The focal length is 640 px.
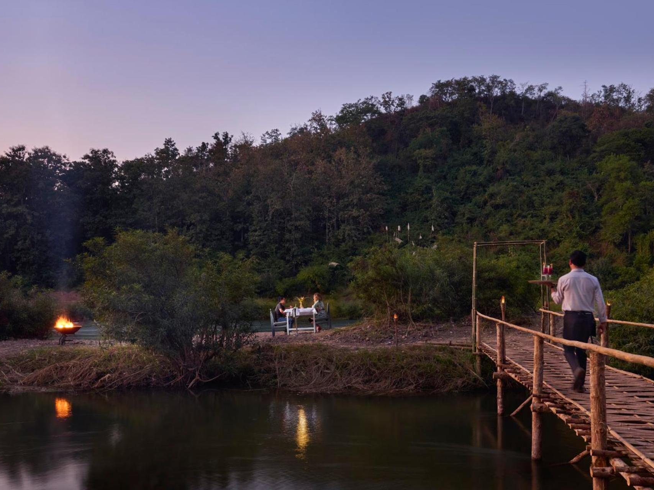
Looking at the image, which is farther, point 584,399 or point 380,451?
point 380,451

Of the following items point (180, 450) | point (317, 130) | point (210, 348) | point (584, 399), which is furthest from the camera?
point (317, 130)

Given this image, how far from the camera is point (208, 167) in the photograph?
152 feet

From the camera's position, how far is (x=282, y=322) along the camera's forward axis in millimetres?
17842

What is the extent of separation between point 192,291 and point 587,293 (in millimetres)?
9138

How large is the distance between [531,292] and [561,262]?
13.1 meters

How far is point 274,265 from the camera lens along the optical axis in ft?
119

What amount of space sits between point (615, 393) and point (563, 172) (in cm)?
3322

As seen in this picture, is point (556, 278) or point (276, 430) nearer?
point (276, 430)

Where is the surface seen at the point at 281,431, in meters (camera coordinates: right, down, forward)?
(-0.80, 3.27, 11.18)

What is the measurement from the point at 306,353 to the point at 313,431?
3573 mm

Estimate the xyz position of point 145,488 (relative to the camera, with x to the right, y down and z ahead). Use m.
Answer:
(-2.48, 3.33, 8.75)

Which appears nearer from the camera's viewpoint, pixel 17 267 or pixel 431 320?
pixel 431 320

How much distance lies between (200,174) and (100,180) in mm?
6657

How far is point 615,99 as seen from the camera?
50872 mm

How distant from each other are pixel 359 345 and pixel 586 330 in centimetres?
848

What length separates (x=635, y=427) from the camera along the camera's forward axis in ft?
19.0

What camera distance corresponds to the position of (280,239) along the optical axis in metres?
38.2

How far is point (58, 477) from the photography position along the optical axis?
30.4 ft

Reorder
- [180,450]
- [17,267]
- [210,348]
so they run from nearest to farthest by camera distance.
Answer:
1. [180,450]
2. [210,348]
3. [17,267]

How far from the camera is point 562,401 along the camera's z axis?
758 cm

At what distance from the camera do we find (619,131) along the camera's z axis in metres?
39.0

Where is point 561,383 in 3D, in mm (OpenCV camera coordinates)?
(2944, 1734, 7948)
